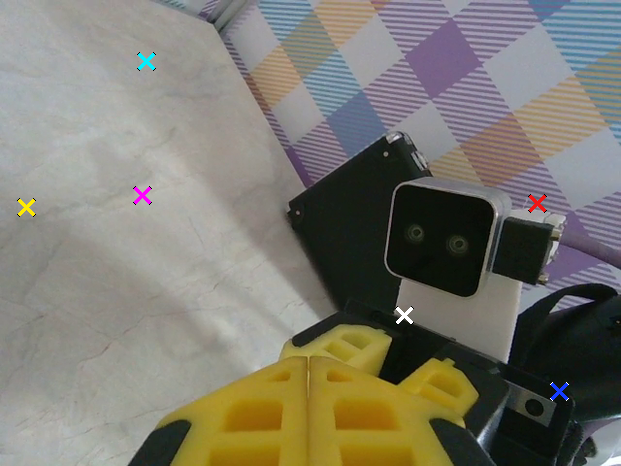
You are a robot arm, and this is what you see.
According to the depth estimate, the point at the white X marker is 7 in from the camera.
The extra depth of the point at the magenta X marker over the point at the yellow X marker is 4 in.
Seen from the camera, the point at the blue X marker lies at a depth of 5 in.
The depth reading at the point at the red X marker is 23 in.
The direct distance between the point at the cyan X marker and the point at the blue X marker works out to 23 in.
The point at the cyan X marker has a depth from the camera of 21 in.
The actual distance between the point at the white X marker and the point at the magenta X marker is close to 13 in.
